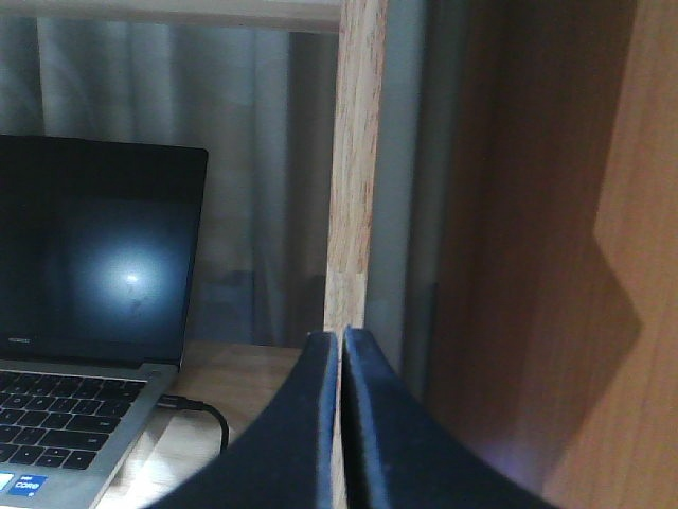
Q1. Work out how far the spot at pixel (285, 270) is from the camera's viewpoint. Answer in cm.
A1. Maybe 65.2 centimeters.

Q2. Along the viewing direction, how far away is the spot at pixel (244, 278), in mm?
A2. Around 646 millimeters.

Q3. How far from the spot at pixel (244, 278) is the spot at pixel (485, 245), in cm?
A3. Looks like 29.0 centimeters.

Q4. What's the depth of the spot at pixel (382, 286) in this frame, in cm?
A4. Estimated at 66.1 centimeters.

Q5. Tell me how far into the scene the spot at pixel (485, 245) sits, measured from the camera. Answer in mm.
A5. It's about 544 millimeters away.

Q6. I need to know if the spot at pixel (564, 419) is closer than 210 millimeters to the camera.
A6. no

